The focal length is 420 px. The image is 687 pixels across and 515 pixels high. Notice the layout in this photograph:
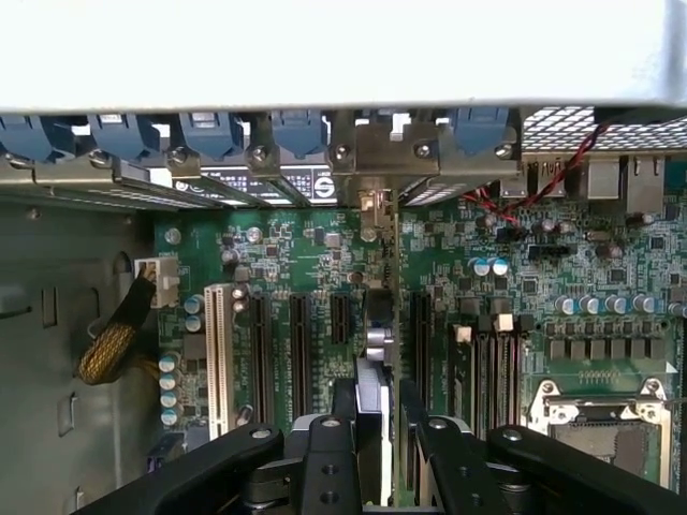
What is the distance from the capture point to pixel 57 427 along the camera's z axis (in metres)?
0.154

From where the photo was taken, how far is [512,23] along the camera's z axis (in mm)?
63

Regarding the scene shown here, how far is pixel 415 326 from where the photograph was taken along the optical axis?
21.5 cm

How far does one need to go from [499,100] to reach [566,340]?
0.189m

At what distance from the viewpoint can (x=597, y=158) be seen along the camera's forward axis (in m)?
0.185

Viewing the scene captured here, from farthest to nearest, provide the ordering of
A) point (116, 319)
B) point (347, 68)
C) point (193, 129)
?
point (116, 319), point (193, 129), point (347, 68)

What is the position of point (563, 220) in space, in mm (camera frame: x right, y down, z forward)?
(112, -21, 214)

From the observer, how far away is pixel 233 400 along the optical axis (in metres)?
0.216

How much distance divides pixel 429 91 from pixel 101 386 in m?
0.185

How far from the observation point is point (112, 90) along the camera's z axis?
62 millimetres

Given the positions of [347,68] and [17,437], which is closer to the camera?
[347,68]

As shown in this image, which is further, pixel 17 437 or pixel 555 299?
pixel 555 299

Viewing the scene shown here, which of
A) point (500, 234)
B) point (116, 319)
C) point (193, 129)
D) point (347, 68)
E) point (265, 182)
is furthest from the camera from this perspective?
point (500, 234)

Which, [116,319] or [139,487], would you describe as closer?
[139,487]

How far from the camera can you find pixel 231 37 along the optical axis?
0.203ft

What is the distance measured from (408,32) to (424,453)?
0.083m

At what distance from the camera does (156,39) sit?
6.2 cm

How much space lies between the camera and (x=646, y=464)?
0.728 ft

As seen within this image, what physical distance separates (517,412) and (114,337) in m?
0.194

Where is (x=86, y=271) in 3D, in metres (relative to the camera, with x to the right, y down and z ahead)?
(-0.106, 0.004, 0.173)

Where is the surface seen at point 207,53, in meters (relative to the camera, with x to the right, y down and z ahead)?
(-0.020, -0.031, 0.062)

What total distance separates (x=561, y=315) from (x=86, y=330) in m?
0.224

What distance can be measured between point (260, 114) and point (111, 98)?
4.3cm
